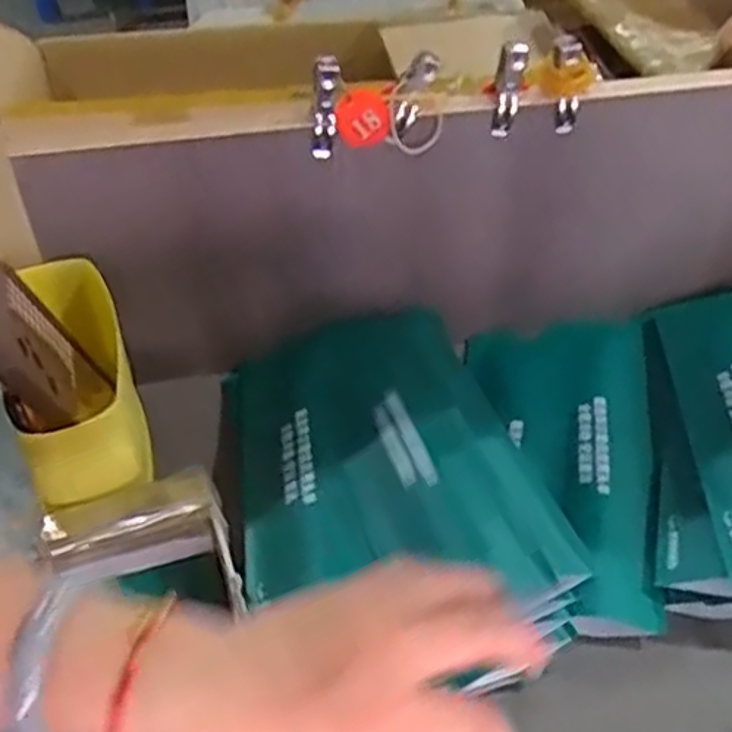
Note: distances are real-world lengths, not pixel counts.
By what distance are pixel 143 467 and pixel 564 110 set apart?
0.34 m

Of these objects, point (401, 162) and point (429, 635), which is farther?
point (401, 162)

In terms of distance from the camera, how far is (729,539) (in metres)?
0.51

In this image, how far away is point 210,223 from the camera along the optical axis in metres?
0.59

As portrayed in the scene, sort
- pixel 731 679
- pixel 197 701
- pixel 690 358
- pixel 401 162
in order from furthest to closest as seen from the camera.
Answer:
pixel 690 358, pixel 401 162, pixel 731 679, pixel 197 701

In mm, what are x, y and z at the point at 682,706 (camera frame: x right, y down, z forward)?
(175, 188, 487)

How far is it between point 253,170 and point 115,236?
0.355 ft

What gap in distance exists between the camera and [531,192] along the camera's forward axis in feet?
2.00

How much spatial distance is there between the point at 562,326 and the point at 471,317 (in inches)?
2.96

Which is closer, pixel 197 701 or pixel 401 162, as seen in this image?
pixel 197 701

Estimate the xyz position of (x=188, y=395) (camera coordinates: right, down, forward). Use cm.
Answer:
(-13.4, 2.2, 67.2)

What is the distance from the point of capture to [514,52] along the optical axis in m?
0.54

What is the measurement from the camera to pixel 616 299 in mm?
693

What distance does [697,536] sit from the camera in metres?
0.53

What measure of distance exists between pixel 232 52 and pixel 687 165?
554 millimetres

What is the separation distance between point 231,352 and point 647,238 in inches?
12.77

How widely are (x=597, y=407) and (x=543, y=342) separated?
81mm

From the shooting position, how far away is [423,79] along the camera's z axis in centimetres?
53.7

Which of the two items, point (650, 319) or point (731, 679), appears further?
point (650, 319)

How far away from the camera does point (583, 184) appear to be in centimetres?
61.5

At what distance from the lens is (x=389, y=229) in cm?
61.3

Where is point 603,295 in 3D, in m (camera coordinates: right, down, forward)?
(0.185, -0.055, 0.690)

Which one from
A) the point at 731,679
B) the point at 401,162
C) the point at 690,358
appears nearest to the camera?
the point at 731,679
